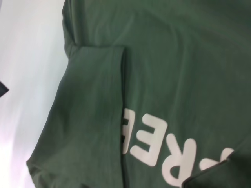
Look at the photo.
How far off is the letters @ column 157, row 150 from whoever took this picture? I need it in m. 0.253 m
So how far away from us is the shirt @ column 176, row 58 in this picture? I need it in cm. 25.3 cm
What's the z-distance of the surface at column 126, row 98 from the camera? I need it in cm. 29.1 cm
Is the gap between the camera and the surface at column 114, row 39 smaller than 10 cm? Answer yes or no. No
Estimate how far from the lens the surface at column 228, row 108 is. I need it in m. 0.211 m
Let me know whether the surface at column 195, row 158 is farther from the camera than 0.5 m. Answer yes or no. No
